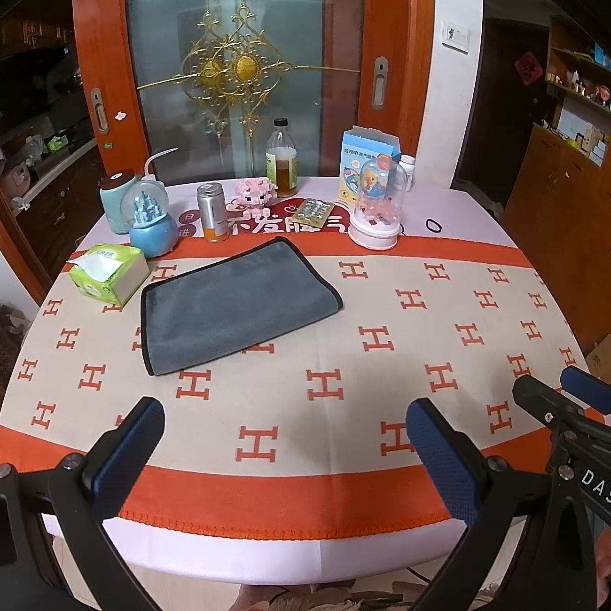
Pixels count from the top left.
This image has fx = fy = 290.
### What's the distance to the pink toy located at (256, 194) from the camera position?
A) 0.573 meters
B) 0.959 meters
A) 0.573 meters

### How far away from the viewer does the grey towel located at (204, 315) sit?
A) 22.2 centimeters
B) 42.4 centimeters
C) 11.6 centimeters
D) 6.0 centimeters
B) 42.4 centimeters

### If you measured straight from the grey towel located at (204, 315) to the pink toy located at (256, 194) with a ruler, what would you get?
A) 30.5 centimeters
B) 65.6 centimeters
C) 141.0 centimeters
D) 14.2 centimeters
A) 30.5 centimeters

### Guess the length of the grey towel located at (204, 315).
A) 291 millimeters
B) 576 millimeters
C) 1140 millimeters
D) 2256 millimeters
A) 291 millimeters

